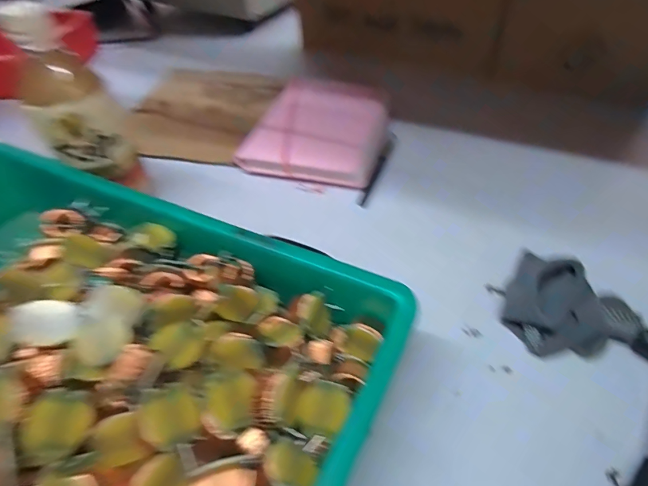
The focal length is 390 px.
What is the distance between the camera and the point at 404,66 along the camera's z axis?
2.213ft

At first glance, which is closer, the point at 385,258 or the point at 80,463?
the point at 80,463

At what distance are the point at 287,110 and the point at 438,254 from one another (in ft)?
0.876

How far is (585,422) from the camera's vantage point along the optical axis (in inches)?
10.52

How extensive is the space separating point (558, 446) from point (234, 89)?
2.009 ft

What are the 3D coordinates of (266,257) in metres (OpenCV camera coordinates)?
(-0.042, 0.011, 0.306)

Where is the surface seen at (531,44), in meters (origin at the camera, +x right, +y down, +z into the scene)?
(0.343, -0.327, 0.615)

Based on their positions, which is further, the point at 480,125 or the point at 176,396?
the point at 480,125

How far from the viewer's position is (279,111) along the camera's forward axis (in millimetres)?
520

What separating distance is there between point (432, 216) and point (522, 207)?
172 millimetres

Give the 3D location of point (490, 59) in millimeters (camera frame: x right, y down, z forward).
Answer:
(282, -311, 640)

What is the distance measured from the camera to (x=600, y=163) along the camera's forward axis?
20.93 inches

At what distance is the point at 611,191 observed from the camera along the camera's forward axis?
1.668 feet

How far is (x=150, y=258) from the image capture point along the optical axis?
0.314 m

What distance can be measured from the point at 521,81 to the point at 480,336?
513mm

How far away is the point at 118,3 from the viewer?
0.859 meters

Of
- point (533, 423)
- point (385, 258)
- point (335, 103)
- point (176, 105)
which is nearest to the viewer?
point (533, 423)

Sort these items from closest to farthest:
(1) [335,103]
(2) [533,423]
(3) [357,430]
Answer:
(3) [357,430] → (2) [533,423] → (1) [335,103]

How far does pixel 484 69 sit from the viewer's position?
646mm

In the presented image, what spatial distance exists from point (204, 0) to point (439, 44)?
1.561 feet

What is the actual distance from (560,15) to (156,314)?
0.715m

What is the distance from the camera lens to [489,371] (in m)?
0.292

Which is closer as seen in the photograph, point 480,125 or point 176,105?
point 176,105
